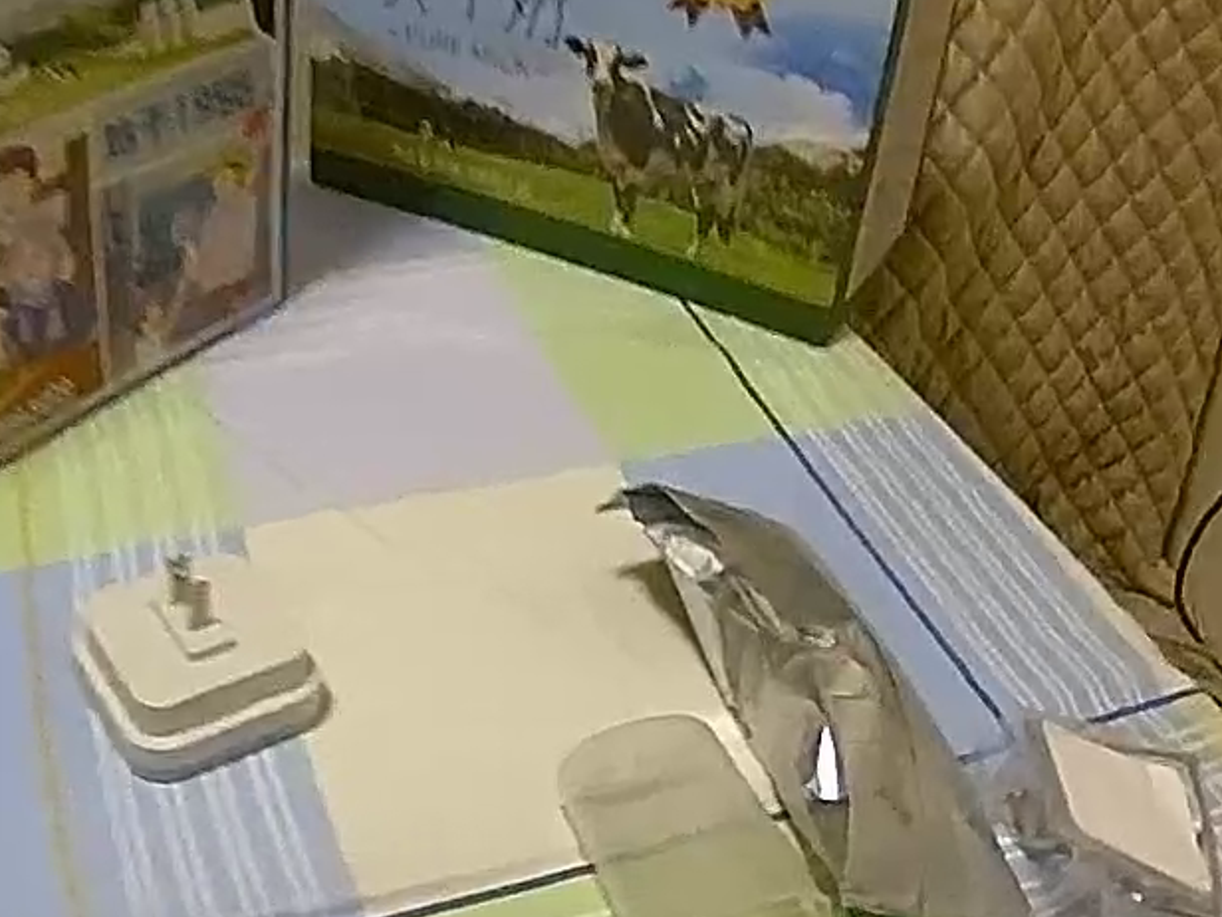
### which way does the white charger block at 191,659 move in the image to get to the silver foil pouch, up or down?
down

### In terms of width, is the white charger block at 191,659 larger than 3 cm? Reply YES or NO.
YES

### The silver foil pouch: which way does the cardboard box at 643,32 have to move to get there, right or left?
right

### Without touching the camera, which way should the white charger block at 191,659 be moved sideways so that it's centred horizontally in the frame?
right

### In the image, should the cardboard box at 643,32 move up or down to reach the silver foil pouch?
down

